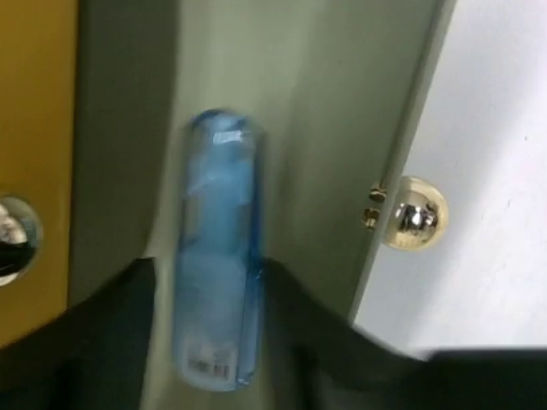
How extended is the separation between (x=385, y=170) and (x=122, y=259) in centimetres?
11.7

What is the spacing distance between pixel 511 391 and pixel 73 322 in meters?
0.080

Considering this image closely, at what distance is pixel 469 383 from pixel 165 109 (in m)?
0.190

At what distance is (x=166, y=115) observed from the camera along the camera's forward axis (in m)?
0.210

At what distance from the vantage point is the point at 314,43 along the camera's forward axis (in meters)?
0.195

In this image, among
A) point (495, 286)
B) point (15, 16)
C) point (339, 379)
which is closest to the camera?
point (339, 379)

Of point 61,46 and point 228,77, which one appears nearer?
point 61,46

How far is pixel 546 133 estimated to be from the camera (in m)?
0.197

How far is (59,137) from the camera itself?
132 mm

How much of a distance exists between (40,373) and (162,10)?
160 millimetres

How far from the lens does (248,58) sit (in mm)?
200

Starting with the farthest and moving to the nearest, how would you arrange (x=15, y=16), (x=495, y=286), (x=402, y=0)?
(x=495, y=286), (x=402, y=0), (x=15, y=16)

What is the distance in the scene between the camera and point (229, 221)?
0.461 ft

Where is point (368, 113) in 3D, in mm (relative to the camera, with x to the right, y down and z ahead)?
(35, -35, 202)

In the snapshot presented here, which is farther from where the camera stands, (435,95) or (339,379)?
(435,95)

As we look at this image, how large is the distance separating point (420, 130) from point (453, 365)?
18.4 cm

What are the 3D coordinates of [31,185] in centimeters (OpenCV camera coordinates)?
(-6.1, -0.5, 12.7)

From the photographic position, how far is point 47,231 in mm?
137

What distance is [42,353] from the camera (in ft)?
0.258

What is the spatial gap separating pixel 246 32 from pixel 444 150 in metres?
0.089

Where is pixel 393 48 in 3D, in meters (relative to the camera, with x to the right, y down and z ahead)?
(0.043, -0.057, 0.194)

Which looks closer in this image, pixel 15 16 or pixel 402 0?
pixel 15 16

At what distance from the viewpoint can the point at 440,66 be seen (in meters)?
0.198
